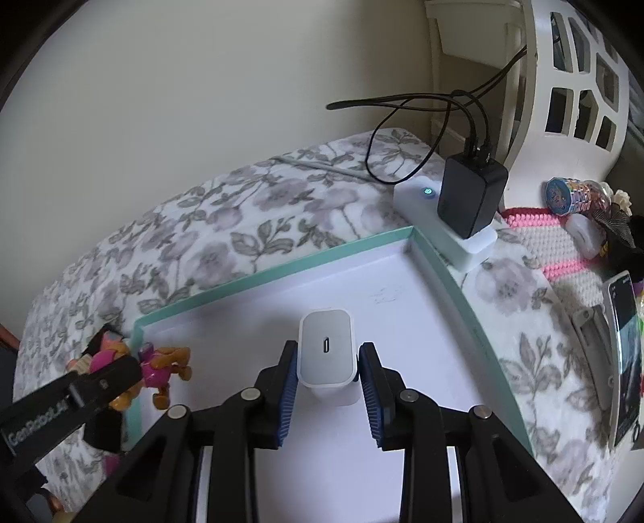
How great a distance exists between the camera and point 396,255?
0.224 m

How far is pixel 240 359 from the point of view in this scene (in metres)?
0.193

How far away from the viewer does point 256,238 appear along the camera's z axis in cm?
27.1

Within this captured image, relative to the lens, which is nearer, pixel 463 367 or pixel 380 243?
pixel 463 367

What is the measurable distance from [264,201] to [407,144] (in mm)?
252

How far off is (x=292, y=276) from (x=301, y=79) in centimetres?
34.9

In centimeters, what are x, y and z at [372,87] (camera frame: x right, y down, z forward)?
(8.3, -35.7, 34.0)

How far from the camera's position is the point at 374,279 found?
0.215 m

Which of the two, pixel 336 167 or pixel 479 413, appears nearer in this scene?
pixel 479 413

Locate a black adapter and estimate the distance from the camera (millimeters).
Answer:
(469, 197), 159 millimeters

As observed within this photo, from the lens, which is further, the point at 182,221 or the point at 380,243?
the point at 182,221

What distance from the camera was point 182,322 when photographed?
21.9cm

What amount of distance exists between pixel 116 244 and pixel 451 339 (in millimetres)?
560

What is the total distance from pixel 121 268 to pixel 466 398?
0.481 meters

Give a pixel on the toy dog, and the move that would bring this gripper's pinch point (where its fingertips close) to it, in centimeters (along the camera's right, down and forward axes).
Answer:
[163,368], offset (-10.8, 2.0, 0.1)

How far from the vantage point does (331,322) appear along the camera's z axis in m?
0.122

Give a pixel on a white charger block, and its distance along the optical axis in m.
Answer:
(326, 352), 0.112 m

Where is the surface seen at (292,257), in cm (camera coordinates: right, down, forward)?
(-3.4, -2.6, 24.8)

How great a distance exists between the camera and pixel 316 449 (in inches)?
5.71

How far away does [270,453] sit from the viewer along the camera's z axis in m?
0.147
